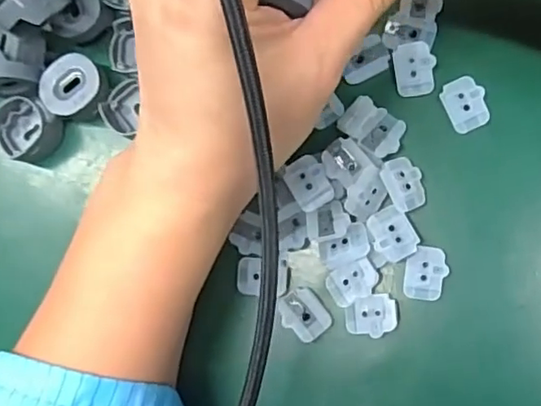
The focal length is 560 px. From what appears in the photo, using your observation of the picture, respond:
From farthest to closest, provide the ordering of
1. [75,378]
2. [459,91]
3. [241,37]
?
1. [459,91]
2. [75,378]
3. [241,37]

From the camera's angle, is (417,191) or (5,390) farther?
(417,191)

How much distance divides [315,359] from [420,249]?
0.206 ft

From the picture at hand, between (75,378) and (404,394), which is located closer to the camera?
(75,378)

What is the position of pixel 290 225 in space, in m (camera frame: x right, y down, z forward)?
(0.010, 0.009, 0.235)

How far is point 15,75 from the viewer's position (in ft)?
0.885

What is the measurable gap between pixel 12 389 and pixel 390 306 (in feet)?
0.441

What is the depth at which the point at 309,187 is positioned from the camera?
0.763 ft

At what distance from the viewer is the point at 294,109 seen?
0.182 m

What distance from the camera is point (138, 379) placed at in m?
0.202

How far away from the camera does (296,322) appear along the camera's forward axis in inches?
9.16

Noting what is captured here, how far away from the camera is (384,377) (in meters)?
0.228

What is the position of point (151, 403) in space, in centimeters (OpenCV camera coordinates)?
(-3.9, 7.0, 20.6)

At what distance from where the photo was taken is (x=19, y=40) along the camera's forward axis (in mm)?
265

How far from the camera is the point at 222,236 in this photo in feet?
0.682

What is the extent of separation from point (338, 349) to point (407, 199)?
0.226ft

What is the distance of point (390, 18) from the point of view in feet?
0.764

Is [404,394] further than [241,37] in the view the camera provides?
Yes

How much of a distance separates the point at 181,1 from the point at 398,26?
11.0 cm

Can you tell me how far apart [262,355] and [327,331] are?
0.046m

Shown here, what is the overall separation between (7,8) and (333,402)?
20.1 cm

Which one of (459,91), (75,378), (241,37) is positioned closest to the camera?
(241,37)

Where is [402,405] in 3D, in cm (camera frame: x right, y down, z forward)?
(5.6, 8.4, 22.6)
